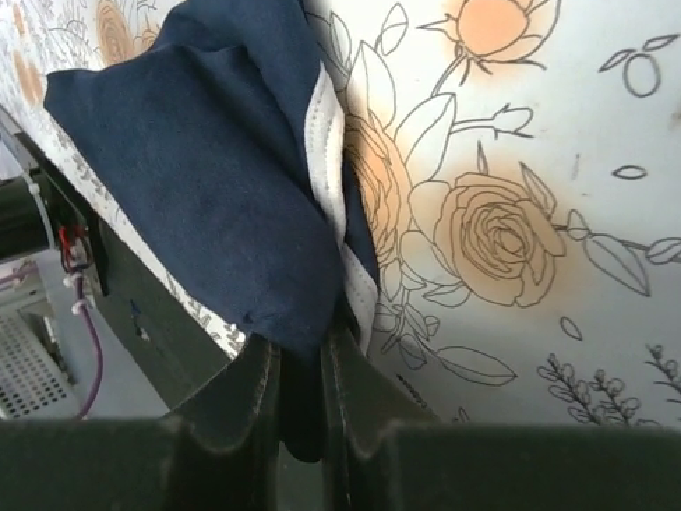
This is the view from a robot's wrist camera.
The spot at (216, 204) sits 12.1 cm from the camera.
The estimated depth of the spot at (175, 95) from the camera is 12.2 cm.
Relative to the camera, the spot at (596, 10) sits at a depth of 7.7 cm.
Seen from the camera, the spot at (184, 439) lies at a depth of 3.5 cm.
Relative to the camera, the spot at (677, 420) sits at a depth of 8.8 cm.
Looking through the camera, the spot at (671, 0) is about 7.0 cm away.
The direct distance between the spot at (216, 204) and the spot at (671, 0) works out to 8.8 cm.
